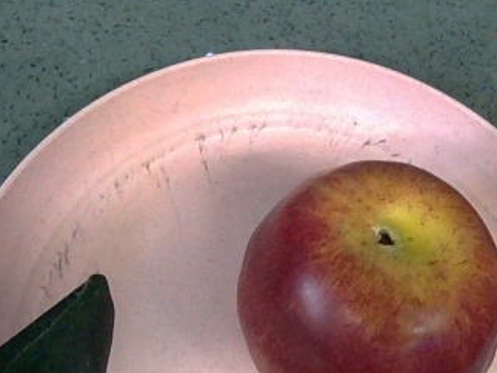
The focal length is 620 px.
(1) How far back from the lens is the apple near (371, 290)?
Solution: Roughly 6.0 inches.
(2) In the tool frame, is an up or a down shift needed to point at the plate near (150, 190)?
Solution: Down.
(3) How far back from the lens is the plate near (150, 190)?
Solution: Roughly 9.2 inches.
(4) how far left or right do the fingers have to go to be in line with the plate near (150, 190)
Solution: Left 2.5 inches.
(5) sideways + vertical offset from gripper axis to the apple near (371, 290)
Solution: Right 0.4 inches, down 1.3 inches.
